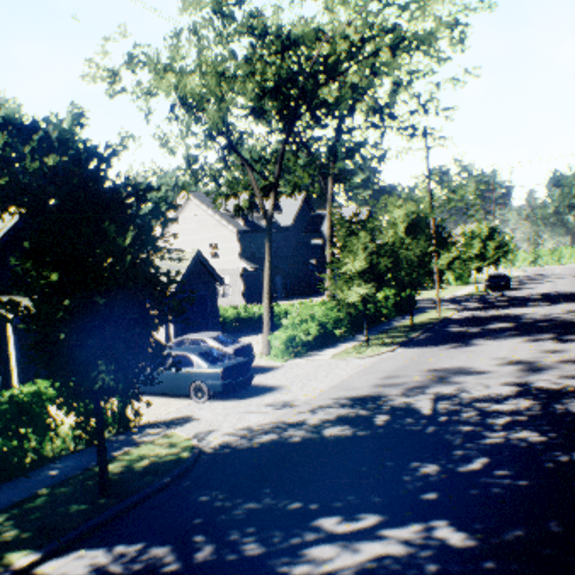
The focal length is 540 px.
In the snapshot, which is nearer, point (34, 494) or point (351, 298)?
point (34, 494)

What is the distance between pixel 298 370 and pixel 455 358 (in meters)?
5.95

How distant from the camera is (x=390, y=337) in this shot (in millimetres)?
28215

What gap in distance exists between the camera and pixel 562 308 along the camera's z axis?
1433 inches

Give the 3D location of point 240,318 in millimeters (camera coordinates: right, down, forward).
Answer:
(-3541, 2282, 38922)

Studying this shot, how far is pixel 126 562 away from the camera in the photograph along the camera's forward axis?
7539mm

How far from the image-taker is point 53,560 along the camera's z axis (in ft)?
25.0

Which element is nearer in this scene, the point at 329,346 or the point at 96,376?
the point at 96,376

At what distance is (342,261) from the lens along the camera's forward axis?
24237 millimetres

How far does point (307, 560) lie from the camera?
7501 mm

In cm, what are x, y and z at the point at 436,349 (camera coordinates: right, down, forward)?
(613, 266, 2435)

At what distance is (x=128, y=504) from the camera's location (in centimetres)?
928

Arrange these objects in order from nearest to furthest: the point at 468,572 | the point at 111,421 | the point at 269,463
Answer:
1. the point at 468,572
2. the point at 269,463
3. the point at 111,421

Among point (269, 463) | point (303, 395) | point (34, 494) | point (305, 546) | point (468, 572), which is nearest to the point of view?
point (468, 572)

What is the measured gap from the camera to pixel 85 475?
10.7 meters

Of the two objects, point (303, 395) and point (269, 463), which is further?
point (303, 395)

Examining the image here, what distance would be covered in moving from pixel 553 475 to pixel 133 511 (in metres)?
7.34

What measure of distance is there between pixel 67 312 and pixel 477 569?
6.70m

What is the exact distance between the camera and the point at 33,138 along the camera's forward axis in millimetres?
73255

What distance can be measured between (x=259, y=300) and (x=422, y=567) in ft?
150

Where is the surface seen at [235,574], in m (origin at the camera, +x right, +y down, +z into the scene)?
(-0.72, 3.82, 7.19)

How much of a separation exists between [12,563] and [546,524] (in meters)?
7.70

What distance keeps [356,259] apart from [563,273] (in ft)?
216
